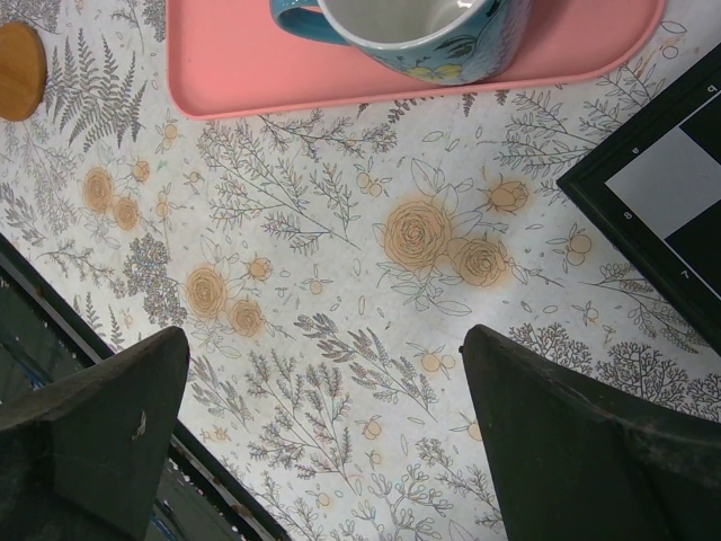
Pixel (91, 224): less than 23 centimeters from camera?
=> No
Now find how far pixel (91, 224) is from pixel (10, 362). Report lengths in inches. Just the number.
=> 7.7
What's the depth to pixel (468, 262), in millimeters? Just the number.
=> 285
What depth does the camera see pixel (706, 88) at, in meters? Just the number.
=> 0.218
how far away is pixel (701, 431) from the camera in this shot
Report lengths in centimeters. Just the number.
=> 7.1
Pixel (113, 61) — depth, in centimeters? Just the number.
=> 39.2
